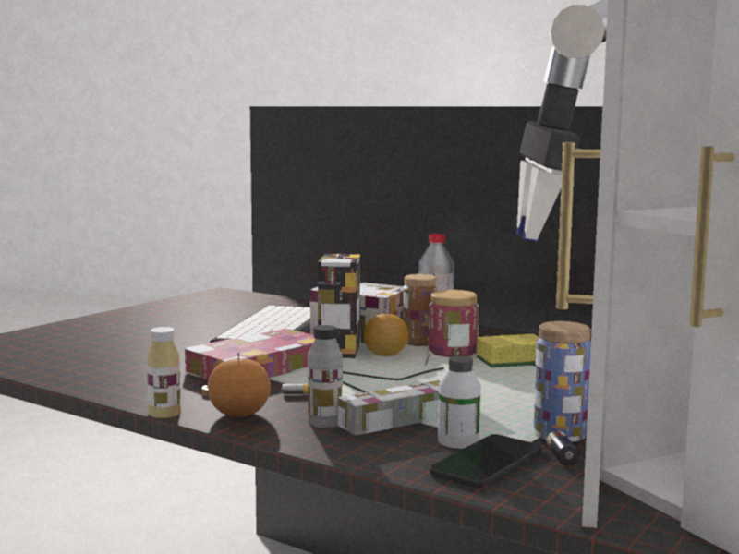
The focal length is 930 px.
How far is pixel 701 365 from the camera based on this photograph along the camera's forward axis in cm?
88.2

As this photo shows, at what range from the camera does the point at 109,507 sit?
101.73 inches

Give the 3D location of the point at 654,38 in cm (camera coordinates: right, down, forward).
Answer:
(30.0, -25.2, 97.7)

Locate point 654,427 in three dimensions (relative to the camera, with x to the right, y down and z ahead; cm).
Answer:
(32.8, 17.3, 106.7)

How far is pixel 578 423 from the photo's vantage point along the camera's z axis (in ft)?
3.77

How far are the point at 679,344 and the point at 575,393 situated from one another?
14.2 cm

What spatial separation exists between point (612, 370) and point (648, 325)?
68mm

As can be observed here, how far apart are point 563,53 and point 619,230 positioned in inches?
13.45

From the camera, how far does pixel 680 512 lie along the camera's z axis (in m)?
0.94

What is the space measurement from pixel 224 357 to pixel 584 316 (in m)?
0.77

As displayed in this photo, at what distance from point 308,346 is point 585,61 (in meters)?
0.61

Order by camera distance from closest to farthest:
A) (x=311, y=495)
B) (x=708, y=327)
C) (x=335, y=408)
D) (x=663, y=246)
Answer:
(x=708, y=327) → (x=663, y=246) → (x=335, y=408) → (x=311, y=495)

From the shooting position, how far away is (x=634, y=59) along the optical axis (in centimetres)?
96.9

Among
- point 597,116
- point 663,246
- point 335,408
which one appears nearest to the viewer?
point 663,246

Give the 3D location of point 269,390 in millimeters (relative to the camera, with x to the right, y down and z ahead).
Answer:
(-135, 153, 1253)

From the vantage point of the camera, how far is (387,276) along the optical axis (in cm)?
207.7

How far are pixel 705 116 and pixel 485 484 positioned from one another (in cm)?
47.4

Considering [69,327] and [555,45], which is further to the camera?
[69,327]

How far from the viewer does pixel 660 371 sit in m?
1.06

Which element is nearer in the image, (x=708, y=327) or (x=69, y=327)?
(x=708, y=327)

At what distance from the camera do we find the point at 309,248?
219.1 centimetres

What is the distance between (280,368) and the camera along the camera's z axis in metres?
1.45

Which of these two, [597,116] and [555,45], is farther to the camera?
[597,116]
